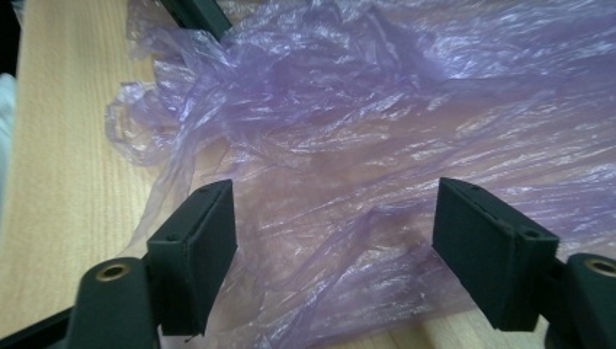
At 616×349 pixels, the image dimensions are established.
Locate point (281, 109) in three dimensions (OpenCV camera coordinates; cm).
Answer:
(-1.3, -3.3, 16.1)

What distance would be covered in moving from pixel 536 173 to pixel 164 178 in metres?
0.17

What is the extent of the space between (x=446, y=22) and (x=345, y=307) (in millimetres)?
182

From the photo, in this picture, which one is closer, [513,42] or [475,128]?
[475,128]

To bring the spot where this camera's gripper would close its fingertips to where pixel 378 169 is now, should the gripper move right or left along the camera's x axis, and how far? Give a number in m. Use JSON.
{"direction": "right", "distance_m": 0.025}

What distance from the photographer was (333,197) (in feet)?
0.47

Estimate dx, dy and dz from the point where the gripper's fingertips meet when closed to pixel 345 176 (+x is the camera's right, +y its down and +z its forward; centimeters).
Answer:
(0.9, -0.6, 3.5)

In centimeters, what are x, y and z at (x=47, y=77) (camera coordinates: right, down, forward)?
(-14.7, -5.5, 17.7)

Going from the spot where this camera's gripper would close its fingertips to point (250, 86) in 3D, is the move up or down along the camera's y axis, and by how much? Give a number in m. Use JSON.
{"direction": "up", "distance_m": 0.053}

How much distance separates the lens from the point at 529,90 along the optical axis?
0.571ft

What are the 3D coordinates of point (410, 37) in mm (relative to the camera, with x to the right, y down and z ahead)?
(62, -83, 190)

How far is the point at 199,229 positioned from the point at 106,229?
8.7cm

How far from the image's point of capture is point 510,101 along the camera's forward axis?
0.17 metres

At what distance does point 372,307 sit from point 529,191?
94 mm

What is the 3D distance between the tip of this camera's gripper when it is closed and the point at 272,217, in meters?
0.04

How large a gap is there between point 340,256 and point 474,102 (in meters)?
0.11

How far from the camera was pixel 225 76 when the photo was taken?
16.6cm

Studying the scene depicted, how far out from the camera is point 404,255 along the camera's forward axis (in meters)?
0.13

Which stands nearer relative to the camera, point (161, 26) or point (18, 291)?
point (18, 291)

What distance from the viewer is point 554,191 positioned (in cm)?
14.6

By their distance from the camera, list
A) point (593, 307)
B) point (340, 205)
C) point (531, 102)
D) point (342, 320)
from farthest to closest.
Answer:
1. point (531, 102)
2. point (340, 205)
3. point (342, 320)
4. point (593, 307)

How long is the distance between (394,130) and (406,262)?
0.218 ft

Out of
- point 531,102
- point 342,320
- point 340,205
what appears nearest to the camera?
point 342,320

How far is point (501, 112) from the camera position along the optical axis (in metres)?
0.17

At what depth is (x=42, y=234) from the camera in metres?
0.13

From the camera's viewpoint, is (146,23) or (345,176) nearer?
(345,176)

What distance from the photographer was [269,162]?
0.479 ft
